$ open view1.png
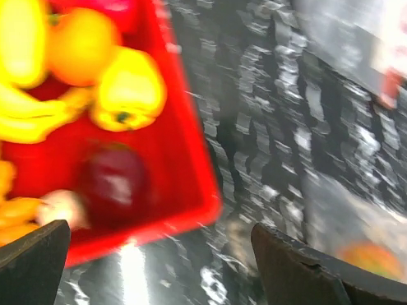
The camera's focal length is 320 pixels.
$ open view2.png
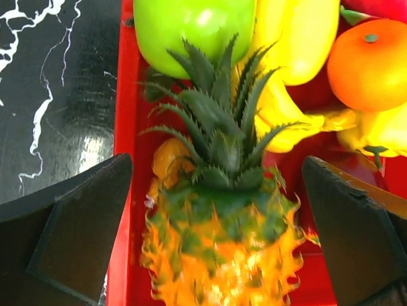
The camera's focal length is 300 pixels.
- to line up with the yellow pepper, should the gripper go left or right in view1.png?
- Left.
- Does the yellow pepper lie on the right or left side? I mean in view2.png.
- Right.
